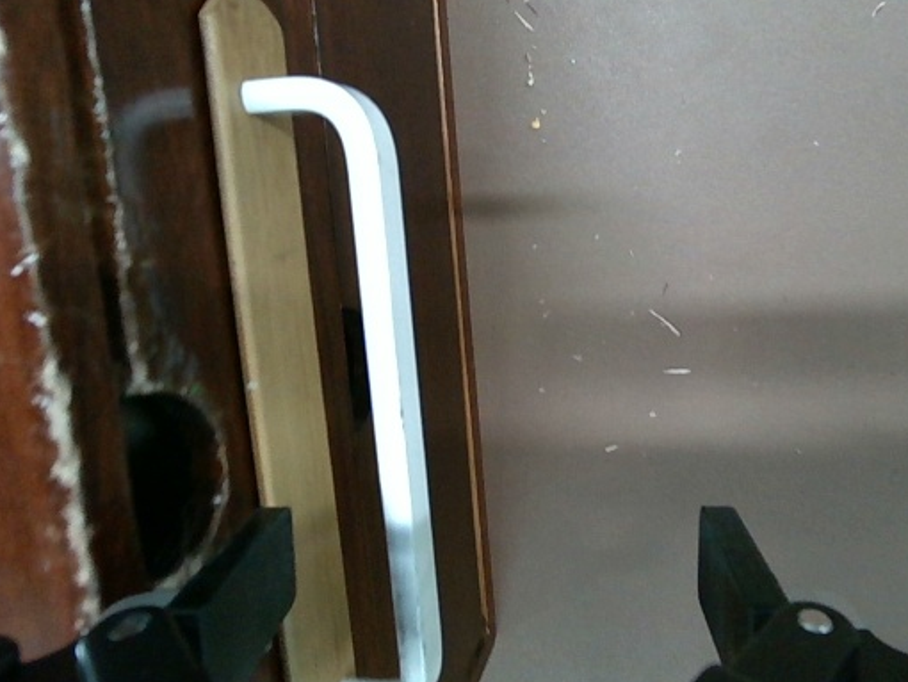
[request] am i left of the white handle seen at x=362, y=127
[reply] nope
